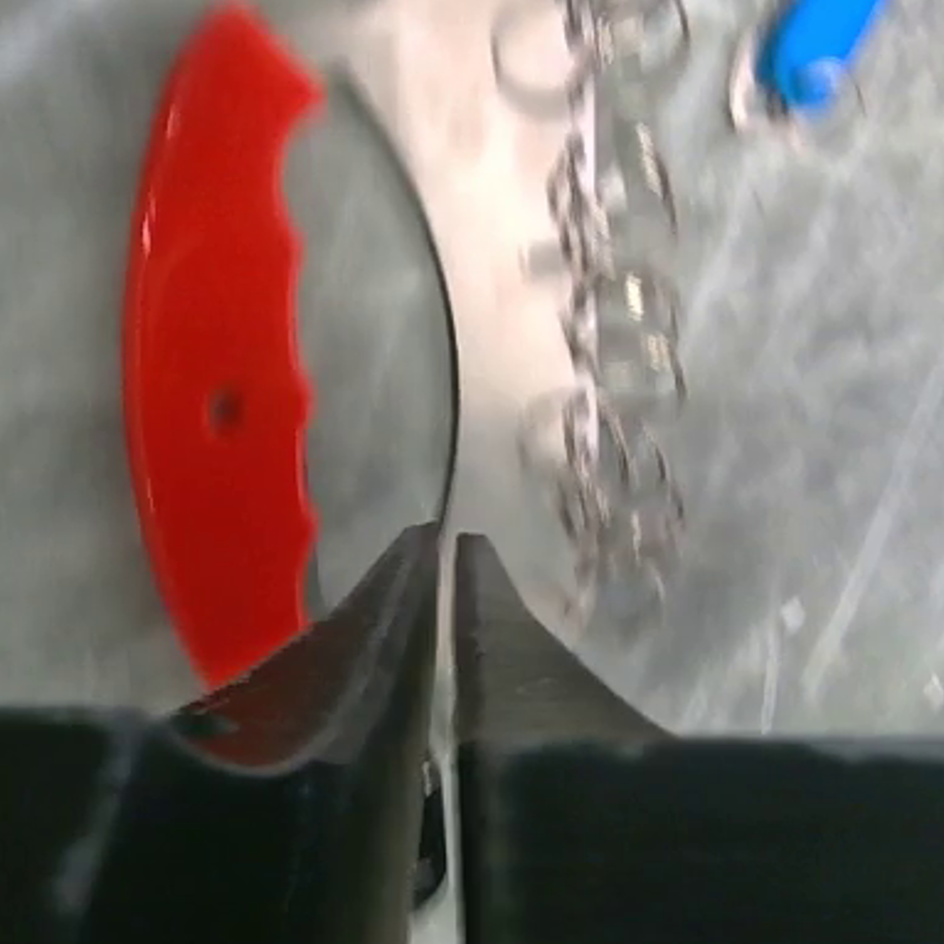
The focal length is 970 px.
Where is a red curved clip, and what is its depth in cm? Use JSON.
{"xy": [215, 378], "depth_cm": 14.8}
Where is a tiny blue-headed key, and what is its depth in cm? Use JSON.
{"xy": [812, 48], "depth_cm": 19.9}
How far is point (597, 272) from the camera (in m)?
0.193
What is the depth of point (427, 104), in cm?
16.1
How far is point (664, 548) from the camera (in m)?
0.232
